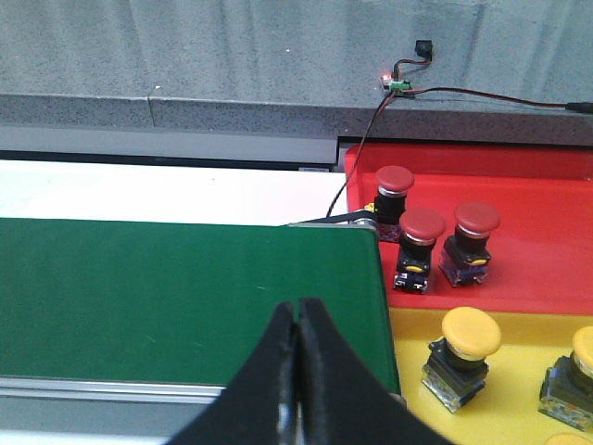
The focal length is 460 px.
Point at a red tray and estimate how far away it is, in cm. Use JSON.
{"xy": [540, 187], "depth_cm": 55.0}
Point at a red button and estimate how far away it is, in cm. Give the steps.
Pixel: (421, 222)
Endpoints: (400, 224), (445, 224)
Size in pixels = 445 - 400 = 45 px
Physical size ≈ 3.7 cm
Depth = focal length × physical size / size in pixels = 460 × 3.7 / 45 = 37.8 cm
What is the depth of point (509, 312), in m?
0.372
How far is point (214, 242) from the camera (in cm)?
37.6
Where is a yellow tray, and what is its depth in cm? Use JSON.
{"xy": [501, 416], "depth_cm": 33.7}
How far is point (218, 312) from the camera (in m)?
0.323
